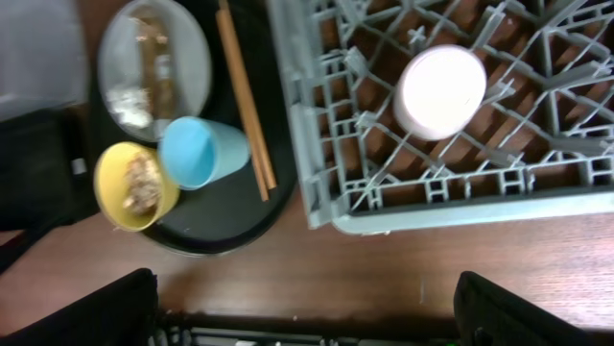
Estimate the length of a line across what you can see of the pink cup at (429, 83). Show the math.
Actual size ≈ 5.9 cm
Edge pixels: (406, 66), (472, 116)
Size in pixels = √((472 − 406)² + (116 − 66)²) = 83 px
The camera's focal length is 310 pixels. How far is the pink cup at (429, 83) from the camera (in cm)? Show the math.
Depth = focal length × actual size / size in pixels = 310 × 5.9 / 83 = 22.0 cm
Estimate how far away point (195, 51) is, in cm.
40.5
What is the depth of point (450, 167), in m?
0.321
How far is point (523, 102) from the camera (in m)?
0.290
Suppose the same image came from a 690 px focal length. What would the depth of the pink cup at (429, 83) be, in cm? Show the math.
Depth = focal length × actual size / size in pixels = 690 × 5.9 / 83 = 49.0 cm
